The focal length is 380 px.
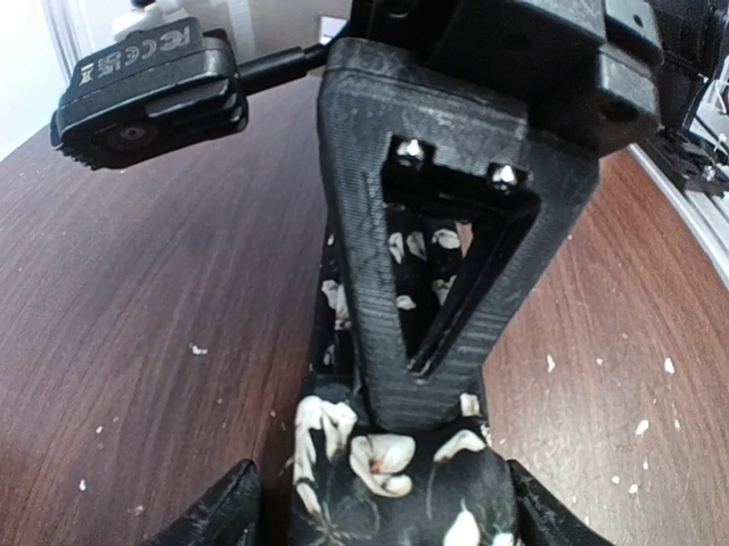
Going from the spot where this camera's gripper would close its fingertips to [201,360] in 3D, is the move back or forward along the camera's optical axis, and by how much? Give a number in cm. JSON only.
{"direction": "forward", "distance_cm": 3.4}

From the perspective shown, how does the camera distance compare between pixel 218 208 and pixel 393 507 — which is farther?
pixel 218 208

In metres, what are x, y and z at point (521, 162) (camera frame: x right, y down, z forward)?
(0.031, -0.026, 0.074)

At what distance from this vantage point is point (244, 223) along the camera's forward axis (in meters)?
0.18

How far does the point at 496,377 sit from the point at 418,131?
8.5cm

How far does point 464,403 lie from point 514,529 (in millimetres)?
33

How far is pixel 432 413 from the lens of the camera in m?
0.09

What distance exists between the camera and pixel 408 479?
0.07m

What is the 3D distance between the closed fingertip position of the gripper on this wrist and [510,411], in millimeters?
47

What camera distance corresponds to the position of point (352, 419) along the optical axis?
8.4 cm

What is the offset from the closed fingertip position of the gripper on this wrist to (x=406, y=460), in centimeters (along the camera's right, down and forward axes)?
(0.6, -1.6, -1.9)

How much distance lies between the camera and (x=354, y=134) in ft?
0.23

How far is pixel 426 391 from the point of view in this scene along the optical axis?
0.09 m

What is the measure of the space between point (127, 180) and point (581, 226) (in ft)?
0.95

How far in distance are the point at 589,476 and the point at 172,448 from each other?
13.0cm

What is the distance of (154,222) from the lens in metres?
0.19

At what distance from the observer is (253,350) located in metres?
0.13

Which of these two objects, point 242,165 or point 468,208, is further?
point 242,165

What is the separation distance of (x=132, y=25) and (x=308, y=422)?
0.11m

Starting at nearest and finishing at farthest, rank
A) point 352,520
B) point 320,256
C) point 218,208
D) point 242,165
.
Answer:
1. point 352,520
2. point 320,256
3. point 218,208
4. point 242,165

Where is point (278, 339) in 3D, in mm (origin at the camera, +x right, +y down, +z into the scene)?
(-34, 20, 133)

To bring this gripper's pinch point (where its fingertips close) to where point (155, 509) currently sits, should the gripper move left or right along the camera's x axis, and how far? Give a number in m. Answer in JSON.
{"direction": "left", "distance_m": 0.067}

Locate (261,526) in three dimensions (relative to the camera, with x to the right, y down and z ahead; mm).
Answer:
(-31, 67, 89)

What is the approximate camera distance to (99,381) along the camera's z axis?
0.392 feet

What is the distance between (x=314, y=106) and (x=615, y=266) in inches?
10.06

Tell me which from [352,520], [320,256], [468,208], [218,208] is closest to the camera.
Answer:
[352,520]

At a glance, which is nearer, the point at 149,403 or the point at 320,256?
the point at 149,403
